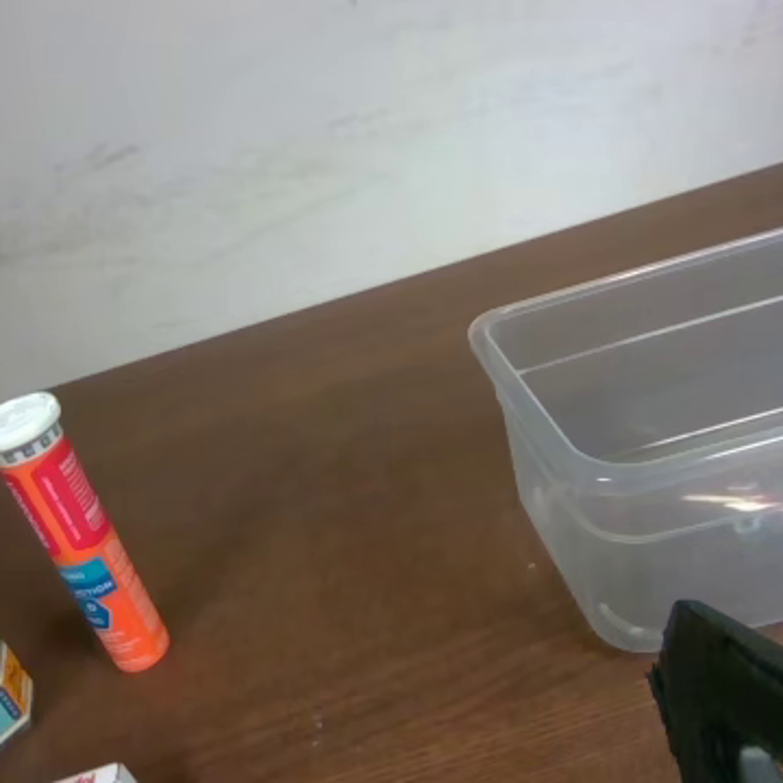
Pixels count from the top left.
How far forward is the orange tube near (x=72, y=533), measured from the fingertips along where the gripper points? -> 6.2 inches
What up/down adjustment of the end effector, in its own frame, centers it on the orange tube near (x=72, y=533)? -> 4.0 inches down
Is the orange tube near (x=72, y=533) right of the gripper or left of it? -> left
